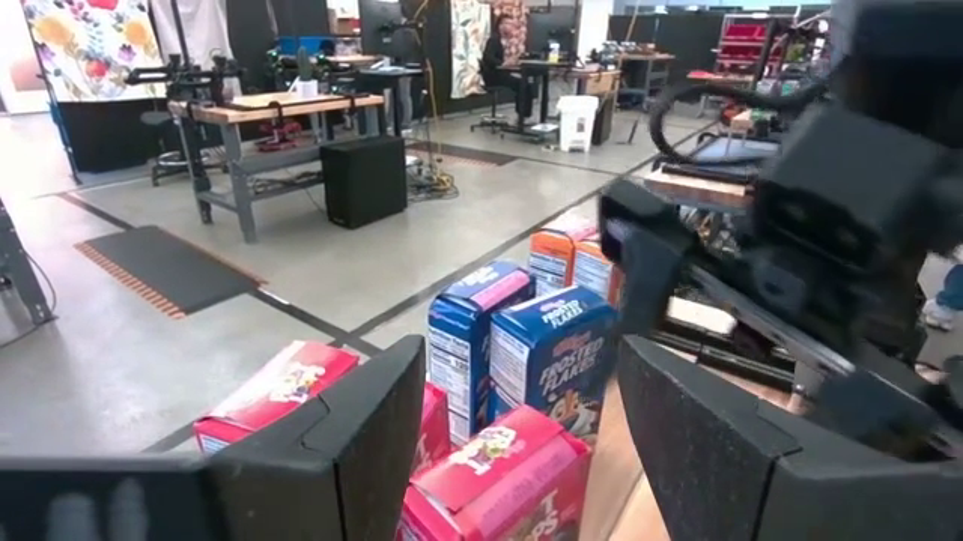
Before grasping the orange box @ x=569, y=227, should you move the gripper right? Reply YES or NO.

YES

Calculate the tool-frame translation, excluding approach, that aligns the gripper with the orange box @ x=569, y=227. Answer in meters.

right: 0.064 meters and down: 0.054 meters

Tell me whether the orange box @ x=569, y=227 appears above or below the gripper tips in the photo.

above

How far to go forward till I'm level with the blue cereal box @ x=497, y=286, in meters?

around 0.210 meters

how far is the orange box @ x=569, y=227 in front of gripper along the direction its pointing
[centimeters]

around 32.6 centimeters

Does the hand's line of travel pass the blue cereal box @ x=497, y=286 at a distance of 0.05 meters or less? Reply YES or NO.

NO

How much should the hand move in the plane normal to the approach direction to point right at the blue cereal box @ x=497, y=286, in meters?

left: 0.002 meters and down: 0.064 meters

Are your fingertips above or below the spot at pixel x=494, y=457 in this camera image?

above

